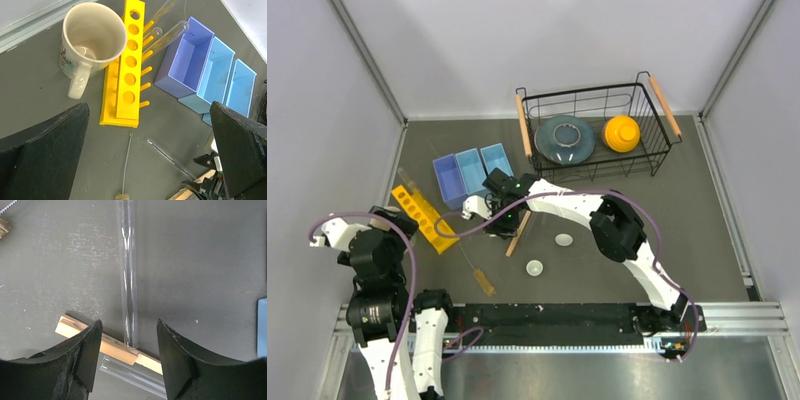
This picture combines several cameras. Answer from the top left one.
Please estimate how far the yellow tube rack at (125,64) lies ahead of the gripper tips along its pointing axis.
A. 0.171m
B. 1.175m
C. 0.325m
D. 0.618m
A. 0.171m
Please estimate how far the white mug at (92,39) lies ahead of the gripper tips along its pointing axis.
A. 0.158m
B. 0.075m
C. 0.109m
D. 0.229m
D. 0.229m
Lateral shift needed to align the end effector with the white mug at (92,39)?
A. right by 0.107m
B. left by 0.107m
B. left by 0.107m
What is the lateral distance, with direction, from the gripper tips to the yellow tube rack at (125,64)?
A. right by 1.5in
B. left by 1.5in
B. left by 1.5in
